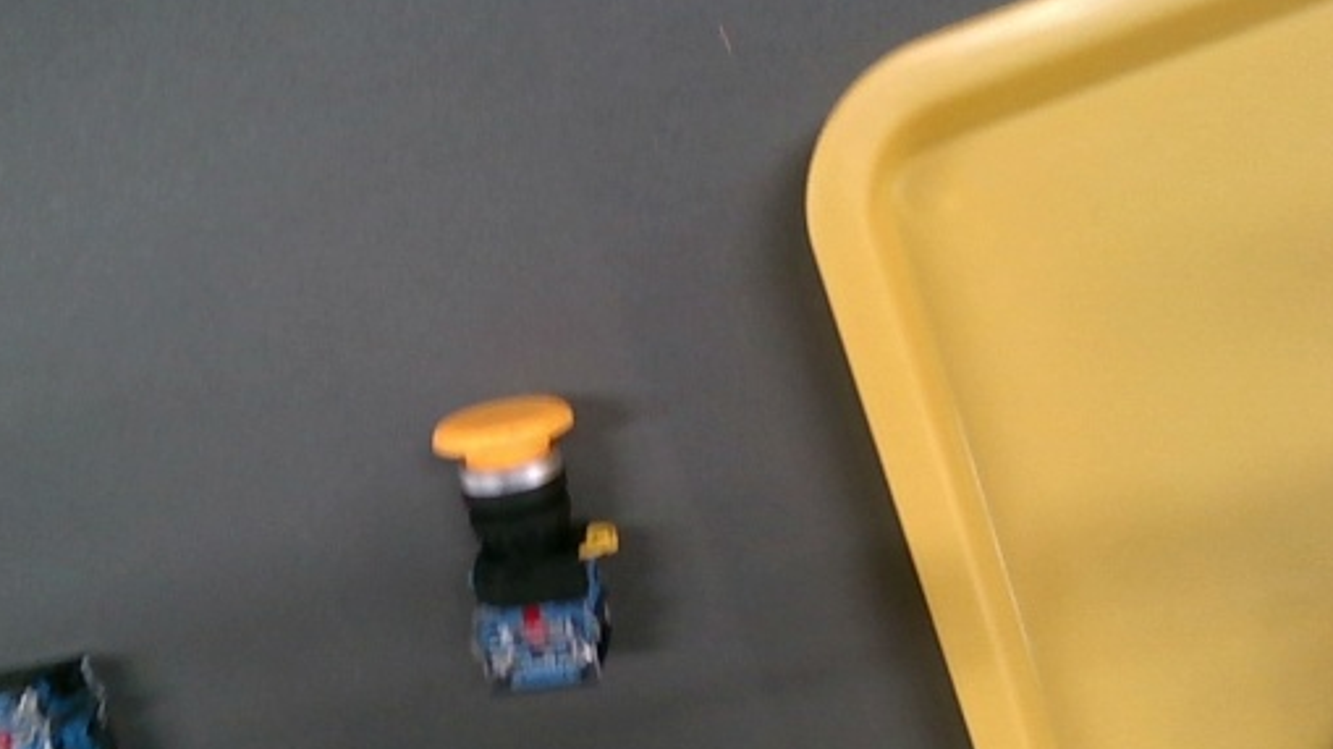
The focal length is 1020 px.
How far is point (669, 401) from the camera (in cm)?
29.2
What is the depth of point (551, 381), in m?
0.29
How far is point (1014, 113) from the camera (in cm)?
25.9
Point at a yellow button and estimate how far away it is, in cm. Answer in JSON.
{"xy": [509, 433], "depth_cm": 26.9}
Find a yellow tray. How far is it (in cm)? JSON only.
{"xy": [1132, 218], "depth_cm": 26.4}
